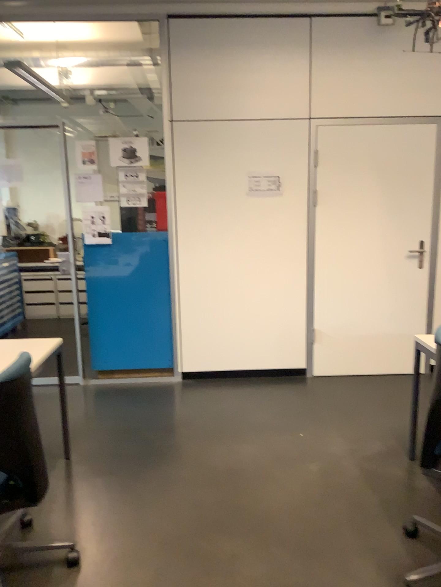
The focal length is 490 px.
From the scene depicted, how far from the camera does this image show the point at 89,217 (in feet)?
12.7

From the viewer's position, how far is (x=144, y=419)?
3354 millimetres

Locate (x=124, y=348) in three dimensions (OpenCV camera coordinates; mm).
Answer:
(-812, 474, 4078)

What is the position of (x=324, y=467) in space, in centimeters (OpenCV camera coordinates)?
(57, 98, 270)

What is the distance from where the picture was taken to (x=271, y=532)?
220cm

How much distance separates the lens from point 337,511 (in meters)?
2.33

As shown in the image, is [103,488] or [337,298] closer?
[103,488]

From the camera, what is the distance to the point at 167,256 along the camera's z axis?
3.99 metres

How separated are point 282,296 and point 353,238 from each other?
2.42 ft

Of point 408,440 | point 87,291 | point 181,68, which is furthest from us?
point 87,291

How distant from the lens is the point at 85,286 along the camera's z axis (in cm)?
399

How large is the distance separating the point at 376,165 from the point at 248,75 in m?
1.21

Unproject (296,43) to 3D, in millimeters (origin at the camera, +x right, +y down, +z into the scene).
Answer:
(560, -1859, 3654)

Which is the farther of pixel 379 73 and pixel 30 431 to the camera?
pixel 379 73

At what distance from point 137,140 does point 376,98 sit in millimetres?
1870

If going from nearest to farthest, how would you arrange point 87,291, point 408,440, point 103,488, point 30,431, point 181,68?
point 30,431 → point 103,488 → point 408,440 → point 181,68 → point 87,291

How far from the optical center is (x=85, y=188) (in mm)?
3803

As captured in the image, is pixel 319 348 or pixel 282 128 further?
pixel 319 348

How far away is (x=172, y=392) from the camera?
3844 mm

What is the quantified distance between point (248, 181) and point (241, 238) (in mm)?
452

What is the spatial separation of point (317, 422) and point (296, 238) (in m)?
1.46

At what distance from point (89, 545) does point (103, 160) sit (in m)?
2.71

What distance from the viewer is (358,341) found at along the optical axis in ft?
13.5
